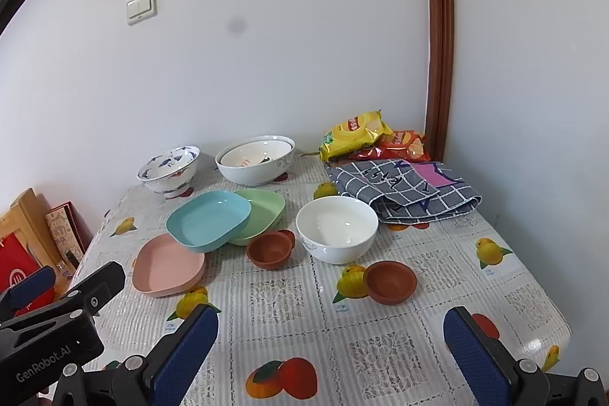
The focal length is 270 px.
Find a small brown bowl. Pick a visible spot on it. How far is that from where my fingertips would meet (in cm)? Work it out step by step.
Where the fingertips would meet: pixel (333, 304), depth ≈ 12.9 cm
Small brown bowl: pixel (389, 280), depth ≈ 36.4 cm
Forward = object depth − fingertip depth = 36.4 − 12.9 = 23.5 cm
Right of the fingertips ≈ 8.1 cm
Down from the fingertips ≈ 3.3 cm
Straight-line distance = √(forward² + right² + down²) = √(23.5² + 8.1² + 3.3²) = 25.1 cm
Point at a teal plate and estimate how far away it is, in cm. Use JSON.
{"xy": [212, 218], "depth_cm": 43.9}
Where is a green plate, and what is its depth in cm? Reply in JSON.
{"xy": [266, 204], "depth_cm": 52.4}
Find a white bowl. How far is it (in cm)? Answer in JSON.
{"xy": [336, 228], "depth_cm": 44.3}
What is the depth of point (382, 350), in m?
0.295
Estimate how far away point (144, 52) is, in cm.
45.5
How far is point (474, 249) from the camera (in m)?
0.419
